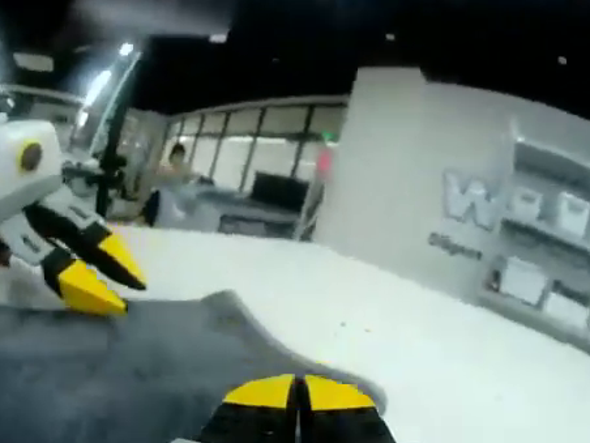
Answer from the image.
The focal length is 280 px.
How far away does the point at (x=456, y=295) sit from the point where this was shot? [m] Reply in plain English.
Depth: 2.10 m.
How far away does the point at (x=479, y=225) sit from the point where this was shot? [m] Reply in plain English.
Depth: 2.06 m.
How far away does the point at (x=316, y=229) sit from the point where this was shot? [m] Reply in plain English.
Depth: 2.92 m.
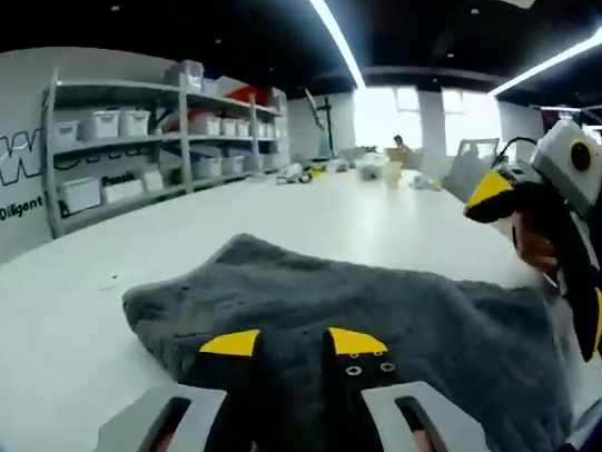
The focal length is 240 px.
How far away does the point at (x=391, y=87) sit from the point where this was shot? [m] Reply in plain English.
Depth: 4.78 m.
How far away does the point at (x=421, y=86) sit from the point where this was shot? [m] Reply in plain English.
Depth: 4.45 m.
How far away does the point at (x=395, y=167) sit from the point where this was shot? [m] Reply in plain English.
Depth: 0.88 m.
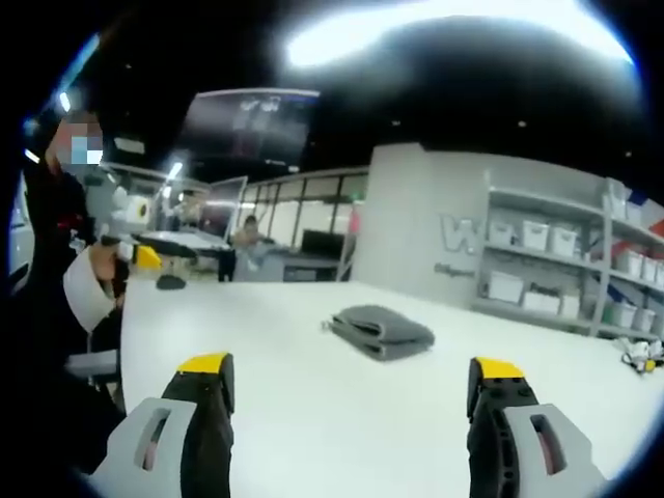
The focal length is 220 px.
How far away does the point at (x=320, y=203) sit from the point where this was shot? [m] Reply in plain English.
Depth: 4.45 m.
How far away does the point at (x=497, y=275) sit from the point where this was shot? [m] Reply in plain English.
Depth: 1.87 m.
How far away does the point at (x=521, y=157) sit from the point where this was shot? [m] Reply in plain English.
Depth: 1.98 m.
